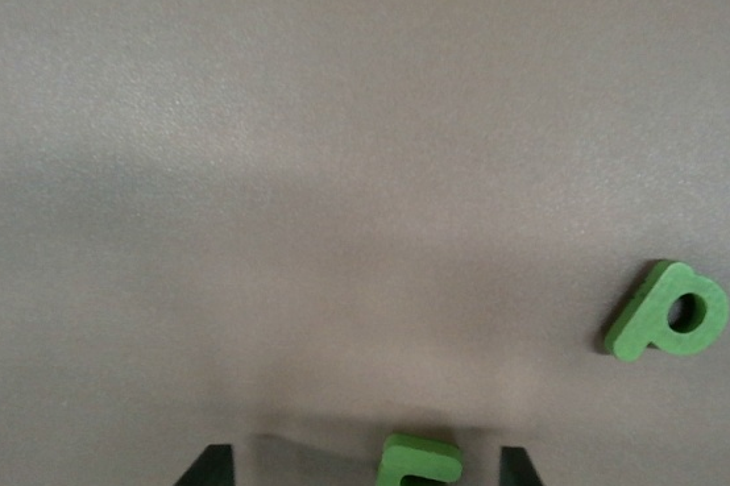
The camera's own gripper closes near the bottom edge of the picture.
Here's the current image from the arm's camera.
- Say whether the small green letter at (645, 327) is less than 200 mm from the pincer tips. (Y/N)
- Y
